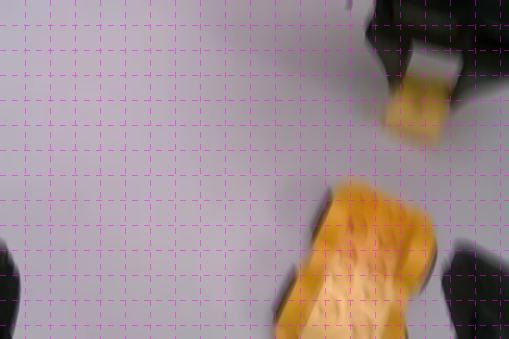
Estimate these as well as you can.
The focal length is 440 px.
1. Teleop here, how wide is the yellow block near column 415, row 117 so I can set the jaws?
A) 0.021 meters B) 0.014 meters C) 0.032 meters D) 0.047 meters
C
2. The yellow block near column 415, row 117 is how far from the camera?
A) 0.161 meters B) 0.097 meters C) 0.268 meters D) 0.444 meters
C
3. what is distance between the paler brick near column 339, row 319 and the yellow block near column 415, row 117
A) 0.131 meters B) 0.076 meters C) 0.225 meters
A
